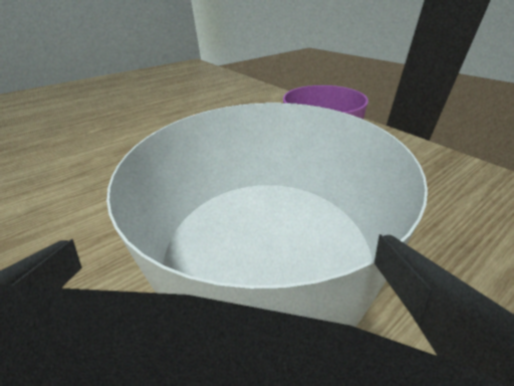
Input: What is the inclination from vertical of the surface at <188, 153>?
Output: approximately 1 degree
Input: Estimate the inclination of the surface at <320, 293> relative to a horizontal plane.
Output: approximately 90 degrees
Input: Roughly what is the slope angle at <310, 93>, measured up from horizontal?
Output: approximately 90 degrees
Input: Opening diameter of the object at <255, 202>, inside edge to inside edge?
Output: approximately 18.9 cm
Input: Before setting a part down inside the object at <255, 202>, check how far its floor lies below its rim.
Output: approximately 9.6 cm
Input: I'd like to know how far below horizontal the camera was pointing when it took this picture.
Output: approximately 39 degrees
